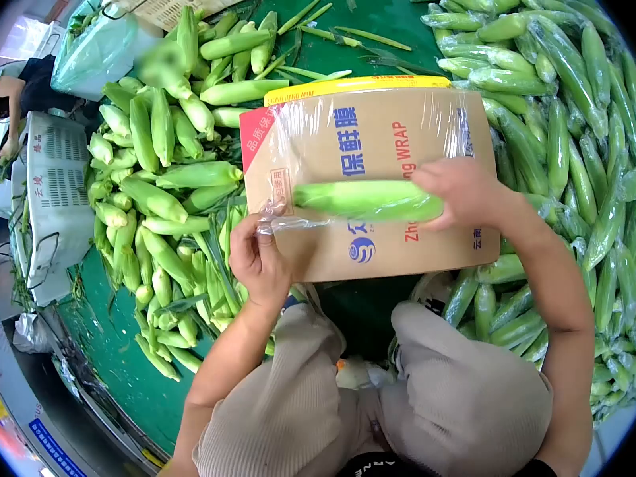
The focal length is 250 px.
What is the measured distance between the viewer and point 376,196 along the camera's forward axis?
296mm

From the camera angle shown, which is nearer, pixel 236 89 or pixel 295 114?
pixel 295 114

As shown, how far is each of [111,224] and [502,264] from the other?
914 mm

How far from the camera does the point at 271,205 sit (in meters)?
0.282

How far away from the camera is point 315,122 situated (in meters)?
0.351

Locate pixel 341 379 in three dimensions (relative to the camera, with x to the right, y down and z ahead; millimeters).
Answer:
(62, 350, 535)

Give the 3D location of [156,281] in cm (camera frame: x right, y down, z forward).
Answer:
(-45.6, 12.1, 57.5)

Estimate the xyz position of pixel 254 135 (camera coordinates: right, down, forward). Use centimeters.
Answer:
(-10.2, -16.9, 36.6)

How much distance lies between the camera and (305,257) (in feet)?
1.296

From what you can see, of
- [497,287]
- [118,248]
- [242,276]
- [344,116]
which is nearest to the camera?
[242,276]

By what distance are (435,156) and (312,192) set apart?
20.4 centimetres

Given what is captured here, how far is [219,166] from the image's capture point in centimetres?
50.4

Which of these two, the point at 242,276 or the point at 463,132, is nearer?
the point at 242,276

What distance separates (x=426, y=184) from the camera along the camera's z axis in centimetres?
28.2

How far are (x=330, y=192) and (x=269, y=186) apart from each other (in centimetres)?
11.7

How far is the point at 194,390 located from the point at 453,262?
45.4cm

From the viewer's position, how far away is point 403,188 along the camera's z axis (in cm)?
29.7

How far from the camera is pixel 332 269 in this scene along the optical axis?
38.7 centimetres

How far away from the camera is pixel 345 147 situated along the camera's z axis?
354 mm

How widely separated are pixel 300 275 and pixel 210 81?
533 millimetres

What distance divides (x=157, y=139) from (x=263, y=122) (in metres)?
0.306

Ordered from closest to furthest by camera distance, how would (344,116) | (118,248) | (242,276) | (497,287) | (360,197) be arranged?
(242,276) → (360,197) → (344,116) → (497,287) → (118,248)
